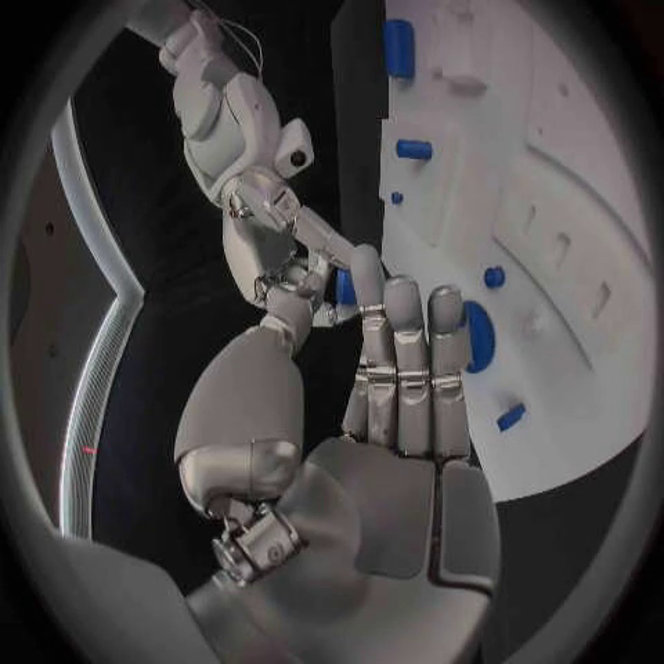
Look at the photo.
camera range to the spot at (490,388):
15 cm
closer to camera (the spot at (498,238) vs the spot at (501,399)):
The spot at (498,238)
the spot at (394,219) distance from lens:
28 cm
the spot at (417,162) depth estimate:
17 cm
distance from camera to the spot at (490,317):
14 cm
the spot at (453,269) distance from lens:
18 cm
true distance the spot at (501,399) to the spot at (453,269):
12 cm
